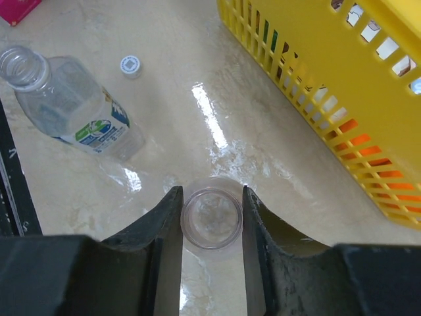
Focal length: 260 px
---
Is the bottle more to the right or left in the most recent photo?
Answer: left
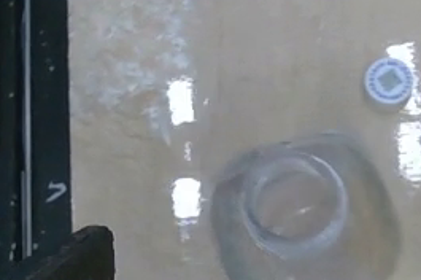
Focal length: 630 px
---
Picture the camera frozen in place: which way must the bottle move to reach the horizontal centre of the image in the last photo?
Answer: left
